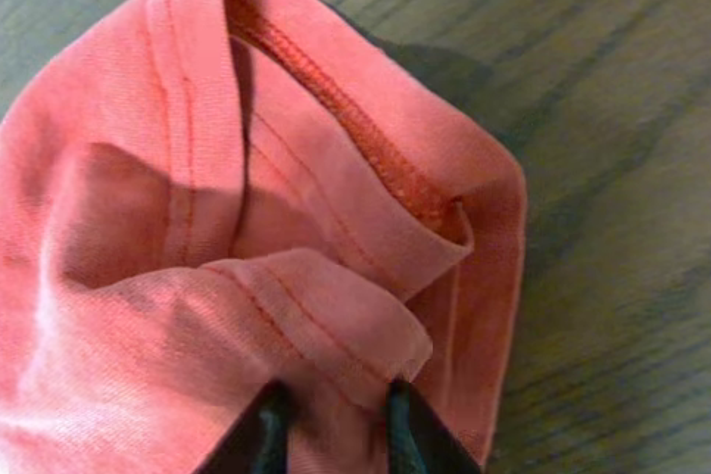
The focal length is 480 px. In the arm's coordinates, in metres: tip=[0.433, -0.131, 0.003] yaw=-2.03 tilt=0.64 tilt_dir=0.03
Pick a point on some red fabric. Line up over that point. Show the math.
Red fabric: at (236, 224)
Where the gripper would land: (333, 420)
Offset right in the image ≈ -0.025 m
Offset up in the image ≈ 0.042 m
Image right, in the arm's axes = (cos(yaw), sin(yaw)) = (cos(-2.03), sin(-2.03)) = (-0.443, -0.896)
Image up, in the arm's axes = (-sin(yaw), cos(yaw)) = (0.896, -0.443)
Move = offset right · image right + offset up · image up = -0.025 · (-0.443, -0.896) + 0.042 · (0.896, -0.443) = (0.049, 0.004) m
New position = tip + move = (0.433, -0.131) + (0.049, 0.004) = (0.482, -0.127) m
Distance to move = √(0.049² + 0.004²) = 0.049 m
Lined up before the move (within 0.02 m)? 0.049 ≥ 0.02, so no
